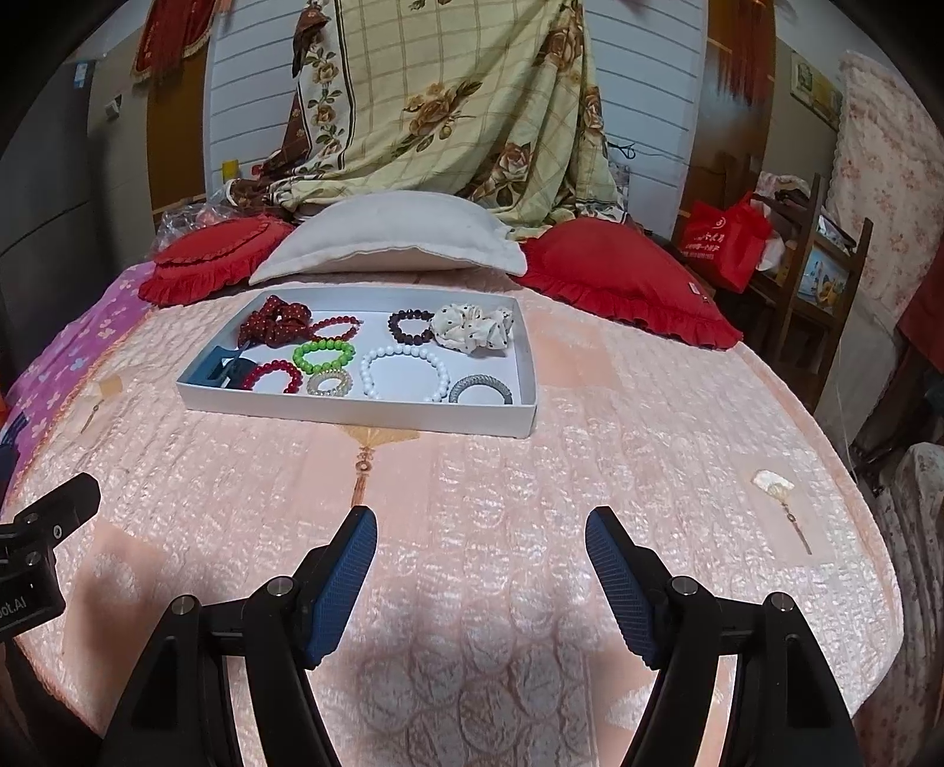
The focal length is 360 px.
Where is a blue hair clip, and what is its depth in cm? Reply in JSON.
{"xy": [225, 364], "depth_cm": 30.8}
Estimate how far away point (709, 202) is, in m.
0.962
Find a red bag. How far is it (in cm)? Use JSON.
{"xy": [729, 239], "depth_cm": 81.6}
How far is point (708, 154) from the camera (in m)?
0.844
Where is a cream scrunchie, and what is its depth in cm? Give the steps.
Location: (475, 328)
Edge pixels: (430, 324), (511, 334)
Span in the image = sqrt((511 - 430)**2 + (334 - 324)**2) = 82 px
True span ~ 8.4 cm
Depth = focal length * true span / span in the image = 360 * 8.4 / 82 = 36.9 cm
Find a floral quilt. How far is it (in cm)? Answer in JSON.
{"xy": [449, 112], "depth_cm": 73.9}
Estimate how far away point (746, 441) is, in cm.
31.4
